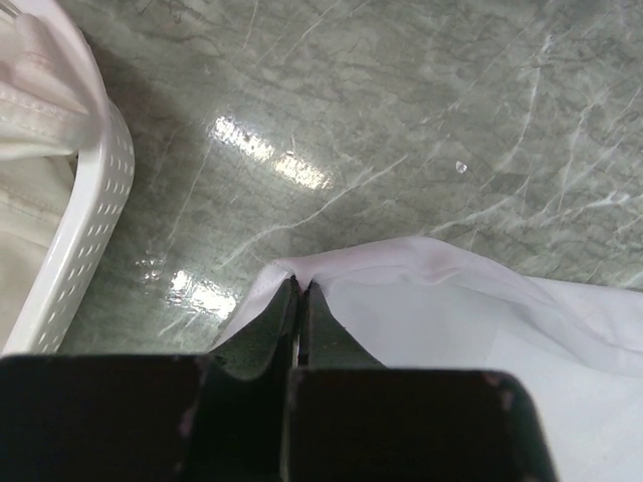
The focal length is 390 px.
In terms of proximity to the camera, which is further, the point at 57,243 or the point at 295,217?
the point at 295,217

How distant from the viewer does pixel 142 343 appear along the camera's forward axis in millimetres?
241

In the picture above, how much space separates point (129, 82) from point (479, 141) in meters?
0.210

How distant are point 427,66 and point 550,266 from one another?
144 millimetres

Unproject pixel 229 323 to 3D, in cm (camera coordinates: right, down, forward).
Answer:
(-5.5, 4.9, 24.1)

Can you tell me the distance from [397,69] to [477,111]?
54 millimetres

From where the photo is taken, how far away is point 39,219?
0.572 feet

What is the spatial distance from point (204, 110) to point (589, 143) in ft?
0.764

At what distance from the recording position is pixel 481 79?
0.762ft

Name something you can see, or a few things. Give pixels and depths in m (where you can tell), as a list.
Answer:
- white perforated basket (95, 211)
- green marbled tabletop (402, 121): 0.233 m
- white t-shirt (472, 331): 0.240 m

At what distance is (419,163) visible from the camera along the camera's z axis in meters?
0.236

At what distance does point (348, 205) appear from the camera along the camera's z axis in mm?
237

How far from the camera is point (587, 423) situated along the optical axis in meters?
0.250

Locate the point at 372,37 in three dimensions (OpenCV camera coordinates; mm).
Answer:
(30, -120, 228)

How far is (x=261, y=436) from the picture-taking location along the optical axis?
59 mm

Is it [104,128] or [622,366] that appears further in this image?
[622,366]

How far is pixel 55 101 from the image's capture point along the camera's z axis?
0.127 metres
